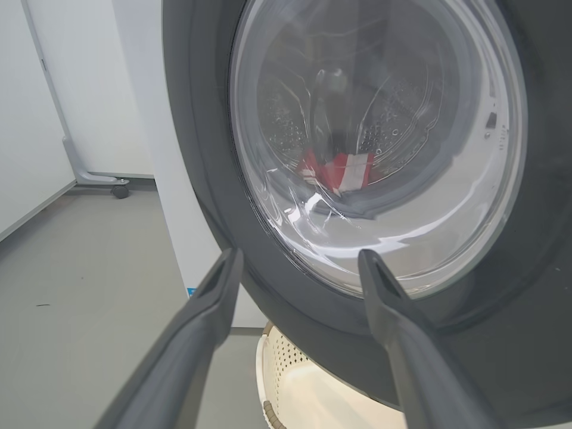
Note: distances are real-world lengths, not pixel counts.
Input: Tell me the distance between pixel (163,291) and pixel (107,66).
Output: 68.1 centimeters.
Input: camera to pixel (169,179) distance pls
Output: 42.4 centimeters.
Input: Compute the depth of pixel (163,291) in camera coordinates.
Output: 73.1 centimeters.
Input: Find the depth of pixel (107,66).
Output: 86.2 centimeters.
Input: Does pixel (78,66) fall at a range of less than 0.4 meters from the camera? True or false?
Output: False.
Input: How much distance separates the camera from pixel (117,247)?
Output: 87.2 centimeters.
